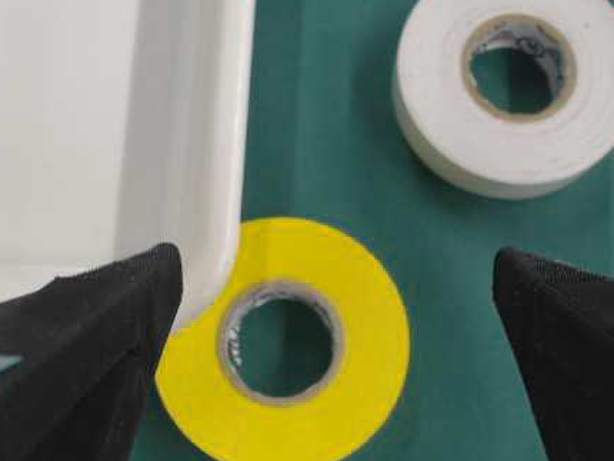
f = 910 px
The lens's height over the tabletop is 279 millimeters.
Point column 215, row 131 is 41 millimeters above the tabletop.
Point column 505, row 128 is 19 millimeters above the tabletop.
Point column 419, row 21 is 18 millimeters above the tabletop.
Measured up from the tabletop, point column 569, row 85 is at 18 millimeters.
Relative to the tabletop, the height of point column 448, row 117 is 19 millimeters.
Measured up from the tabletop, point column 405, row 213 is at 0 millimeters.
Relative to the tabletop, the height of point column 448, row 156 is 18 millimeters.
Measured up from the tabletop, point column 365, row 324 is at 18 millimeters.
